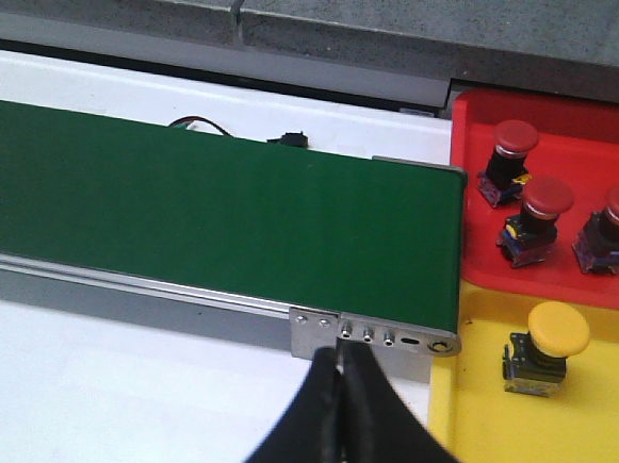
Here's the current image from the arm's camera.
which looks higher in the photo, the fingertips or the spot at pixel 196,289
The spot at pixel 196,289.
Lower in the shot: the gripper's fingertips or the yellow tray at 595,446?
The yellow tray at 595,446.
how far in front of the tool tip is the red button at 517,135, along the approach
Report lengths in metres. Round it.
0.35m.
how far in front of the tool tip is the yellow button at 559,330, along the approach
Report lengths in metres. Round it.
0.19m.
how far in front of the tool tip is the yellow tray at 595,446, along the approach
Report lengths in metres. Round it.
0.19m.
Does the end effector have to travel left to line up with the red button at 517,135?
Nope.
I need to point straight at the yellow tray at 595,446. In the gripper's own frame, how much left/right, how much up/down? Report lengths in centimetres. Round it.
Right by 17cm, down by 19cm.
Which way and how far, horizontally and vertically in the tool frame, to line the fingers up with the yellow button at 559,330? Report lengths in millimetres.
Right by 134mm, down by 96mm.
